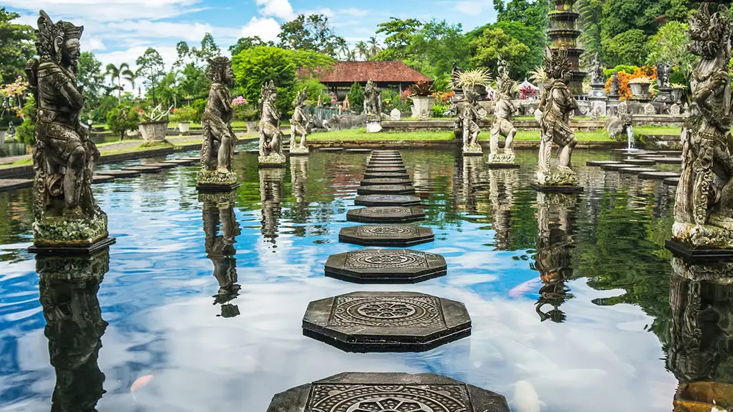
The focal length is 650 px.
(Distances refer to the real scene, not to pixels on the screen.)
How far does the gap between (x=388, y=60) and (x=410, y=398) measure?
61.4 m

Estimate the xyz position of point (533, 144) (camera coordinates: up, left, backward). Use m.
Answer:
(2.58, -7.03, -27.21)

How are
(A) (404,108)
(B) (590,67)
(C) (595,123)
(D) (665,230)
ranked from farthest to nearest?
(B) (590,67), (A) (404,108), (C) (595,123), (D) (665,230)

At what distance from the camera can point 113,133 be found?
43.5 meters

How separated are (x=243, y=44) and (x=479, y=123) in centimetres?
4191

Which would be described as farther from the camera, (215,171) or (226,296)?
(215,171)

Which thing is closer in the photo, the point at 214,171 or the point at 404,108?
the point at 214,171

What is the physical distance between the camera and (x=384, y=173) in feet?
52.7

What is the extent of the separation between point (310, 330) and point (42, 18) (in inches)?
197

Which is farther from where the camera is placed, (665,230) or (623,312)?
(665,230)

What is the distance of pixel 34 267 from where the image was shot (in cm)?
719

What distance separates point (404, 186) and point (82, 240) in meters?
7.41

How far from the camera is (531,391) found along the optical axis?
3.99 m

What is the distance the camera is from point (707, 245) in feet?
22.8

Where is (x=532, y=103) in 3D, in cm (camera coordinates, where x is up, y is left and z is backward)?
(685, -1111, -4337)

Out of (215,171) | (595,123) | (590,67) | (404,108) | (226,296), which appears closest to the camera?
(226,296)

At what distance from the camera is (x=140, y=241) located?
8.64 meters

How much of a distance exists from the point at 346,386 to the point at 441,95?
4293 cm

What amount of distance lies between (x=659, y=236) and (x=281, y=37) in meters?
68.2

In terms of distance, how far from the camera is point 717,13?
703 centimetres

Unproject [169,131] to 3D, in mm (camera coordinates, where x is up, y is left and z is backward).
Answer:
(5143, 13663, -45485)

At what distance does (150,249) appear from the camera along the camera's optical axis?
819cm

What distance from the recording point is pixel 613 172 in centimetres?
1725
